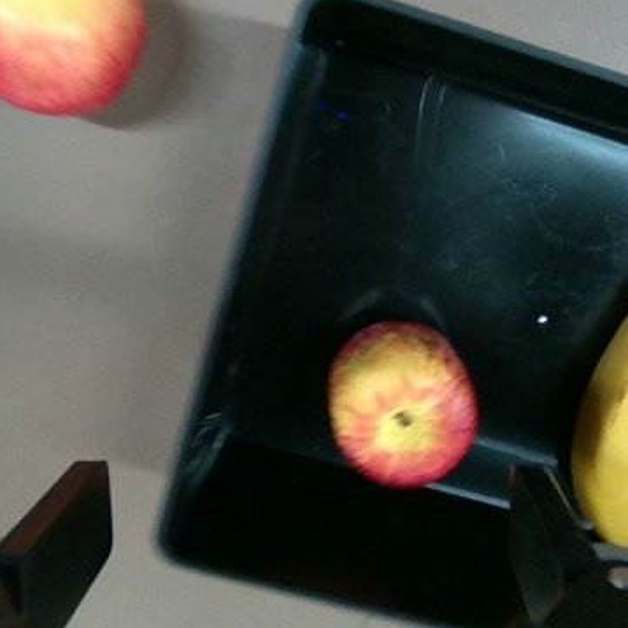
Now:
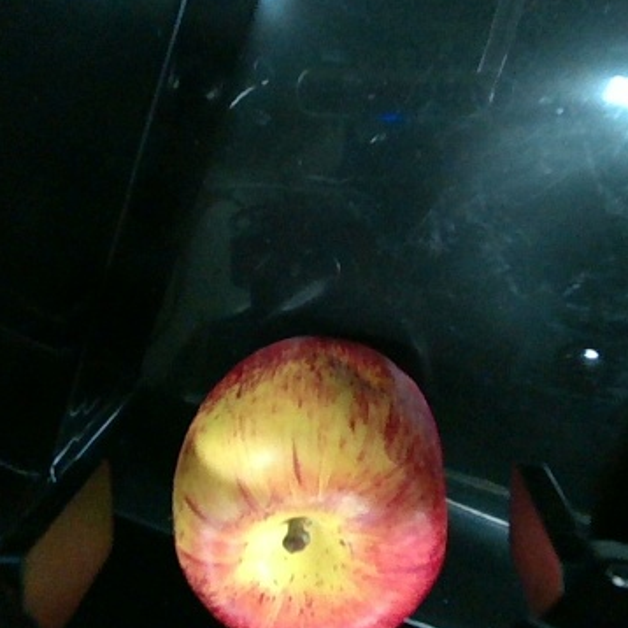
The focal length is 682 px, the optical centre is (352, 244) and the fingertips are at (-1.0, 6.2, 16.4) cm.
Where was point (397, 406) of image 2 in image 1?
[446, 351]
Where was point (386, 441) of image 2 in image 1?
[445, 367]
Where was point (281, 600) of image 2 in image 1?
[397, 455]
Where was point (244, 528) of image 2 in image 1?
[379, 417]
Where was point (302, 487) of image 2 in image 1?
[408, 392]
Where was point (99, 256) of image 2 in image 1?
[256, 285]
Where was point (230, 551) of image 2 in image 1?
[371, 431]
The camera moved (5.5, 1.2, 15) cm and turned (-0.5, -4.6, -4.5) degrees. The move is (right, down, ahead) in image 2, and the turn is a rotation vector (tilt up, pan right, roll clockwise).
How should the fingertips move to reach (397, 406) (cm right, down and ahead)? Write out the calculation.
In image 1: (446, 351)
Lens distortion: small
Corrected for the turn = (446, 351) rotated by (0.5, 4.6, 4.5) degrees = (494, 356)
Parallax in x = 494 - 397 = 97 px
Pixels from centre = 494 - 352 = 142 px
Depth = (focal length * move right - pixels from centre * move ahead) / parallax = (682 * 5.5 - 142 * 15) / 97 = (3751 - 2130) / 97 = 1621 / 97 = 16.7 cm
Right of the camera = (x - centre x) * depth / focal length = (397 - 352) * 16.7 / 682 = 1.1 cm
Down from the camera = (y - centre y) * depth / focal length = (406 - 244) * 16.7 / 682 = 4.0 cm
Offset = (right, down, depth) - fingertips = (1.1, 4.0, 16.7) - (-1.0, 6.2, 16.4) = (2.1, -2.2, 0.3) cm
Between the fingers? no
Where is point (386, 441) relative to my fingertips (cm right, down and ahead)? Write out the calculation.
In image 1: (445, 367)
Lens distortion: small
Corrected for the turn = (445, 367) rotated by (0.5, 4.6, 4.5) degrees = (491, 372)
Parallax in x = 491 - 386 = 105 px
Pixels from centre = 491 - 352 = 139 px
Depth = (focal length * move right - pixels from centre * move ahead) / parallax = (682 * 5.5 - 139 * 15) / 105 = (3751 - 2085) / 105 = 1666 / 105 = 15.9 cm
Right of the camera = (x - centre x) * depth / focal length = (386 - 352) * 15.9 / 682 = 0.8 cm
Down from the camera = (y - centre y) * depth / focal length = (441 - 244) * 15.9 / 682 = 4.6 cm
Offset = (right, down, depth) - fingertips = (0.8, 4.6, 15.9) - (-1.0, 6.2, 16.4) = (1.8, -1.6, -0.5) cm
Between the fingers? maybe
